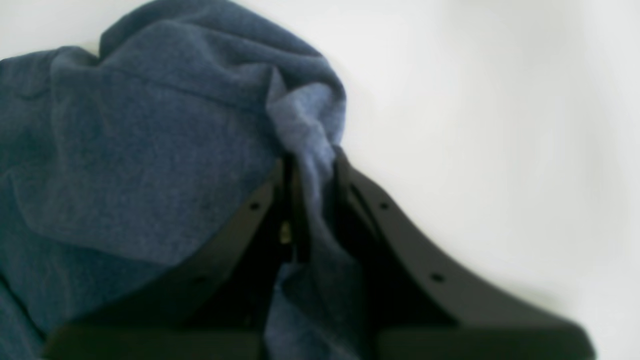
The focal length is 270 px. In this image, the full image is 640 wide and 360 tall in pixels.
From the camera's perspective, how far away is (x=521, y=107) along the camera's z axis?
0.14m

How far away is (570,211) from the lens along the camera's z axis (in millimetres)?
134

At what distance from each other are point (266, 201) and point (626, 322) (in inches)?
6.95

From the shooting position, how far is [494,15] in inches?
5.76

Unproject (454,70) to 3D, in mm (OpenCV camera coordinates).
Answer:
(73, -60, 149)

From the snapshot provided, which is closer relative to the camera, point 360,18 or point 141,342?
point 141,342

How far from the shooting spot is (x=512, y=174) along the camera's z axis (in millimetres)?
142

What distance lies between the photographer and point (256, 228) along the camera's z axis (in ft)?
0.25

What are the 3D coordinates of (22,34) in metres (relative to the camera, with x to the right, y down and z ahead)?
(-0.227, -0.111, 0.204)

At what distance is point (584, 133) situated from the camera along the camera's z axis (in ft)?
0.45

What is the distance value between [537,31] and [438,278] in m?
0.16

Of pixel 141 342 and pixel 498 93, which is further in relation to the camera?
pixel 498 93

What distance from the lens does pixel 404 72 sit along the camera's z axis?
0.509 ft

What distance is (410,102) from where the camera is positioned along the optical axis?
6.06 inches

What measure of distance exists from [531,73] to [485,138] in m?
0.04

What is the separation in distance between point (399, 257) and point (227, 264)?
0.130 feet

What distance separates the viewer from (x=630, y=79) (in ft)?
0.44

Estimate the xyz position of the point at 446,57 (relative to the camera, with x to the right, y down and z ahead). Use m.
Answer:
(0.069, -0.068, 0.150)

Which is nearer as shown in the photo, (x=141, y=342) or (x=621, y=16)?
(x=141, y=342)
